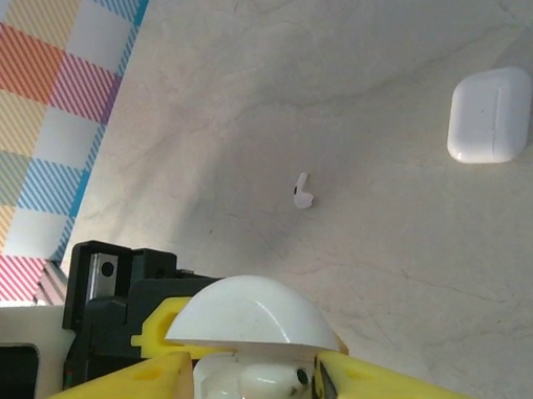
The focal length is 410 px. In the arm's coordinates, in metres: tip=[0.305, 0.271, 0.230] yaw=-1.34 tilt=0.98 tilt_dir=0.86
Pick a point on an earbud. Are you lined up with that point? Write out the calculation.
Earbud: pixel (268, 393)
Going straight down, the gripper lands at: (271, 371)
Gap right in the image ≈ -0.001 m
Gap up in the image ≈ -0.005 m
Image right, in the arm's axes = (cos(yaw), sin(yaw)) = (cos(-1.34), sin(-1.34)) = (0.229, -0.973)
Image up, in the arm's axes = (-sin(yaw), cos(yaw)) = (0.973, 0.229)
Move = gap right · image right + gap up · image up = -0.001 · (0.229, -0.973) + (-0.005) · (0.973, 0.229) = (-0.005, 0.000) m
Target = tip + move = (0.305, 0.271) + (-0.005, 0.000) = (0.300, 0.271) m
Length of the move = √((-0.005)² + 0.000²) = 0.005 m
Lined up (within 0.02 m)? 0.005 < 0.02, so yes
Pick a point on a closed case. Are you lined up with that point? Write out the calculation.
Closed case: pixel (490, 114)
Going straight down, the gripper lands at: (271, 371)
Gap right in the image ≈ 0.027 m
Gap up in the image ≈ 0.136 m
Image right, in the arm's axes = (cos(yaw), sin(yaw)) = (cos(-1.34), sin(-1.34)) = (0.229, -0.973)
Image up, in the arm's axes = (-sin(yaw), cos(yaw)) = (0.973, 0.229)
Move = gap right · image right + gap up · image up = 0.027 · (0.229, -0.973) + 0.136 · (0.973, 0.229) = (0.139, 0.005) m
Target = tip + move = (0.305, 0.271) + (0.139, 0.005) = (0.444, 0.276) m
Length of the move = √(0.139² + 0.005²) = 0.139 m
Lined up (within 0.02 m)? 0.139 ≥ 0.02, so no
